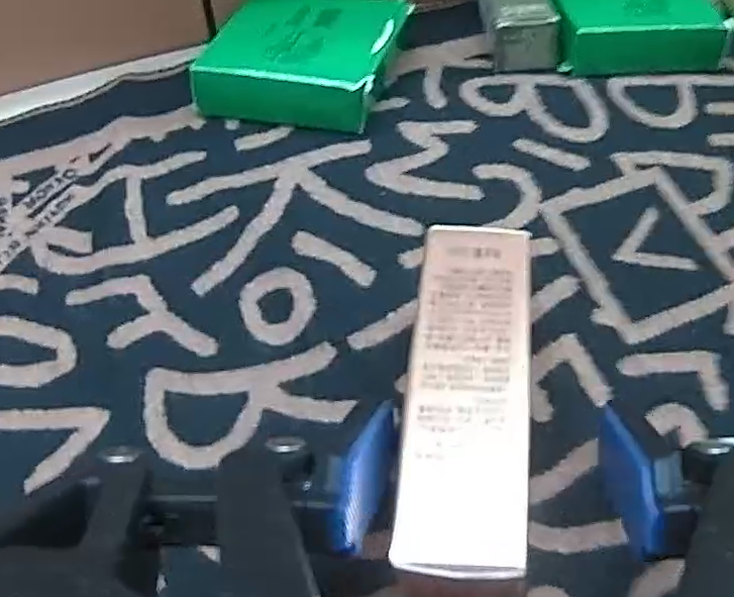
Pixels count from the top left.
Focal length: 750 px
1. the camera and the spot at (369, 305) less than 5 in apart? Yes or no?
no
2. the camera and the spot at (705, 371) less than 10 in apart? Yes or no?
yes
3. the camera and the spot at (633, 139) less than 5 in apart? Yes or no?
no
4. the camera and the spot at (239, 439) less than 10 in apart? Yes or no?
yes
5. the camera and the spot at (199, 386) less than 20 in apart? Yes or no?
yes
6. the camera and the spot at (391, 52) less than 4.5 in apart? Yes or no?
no
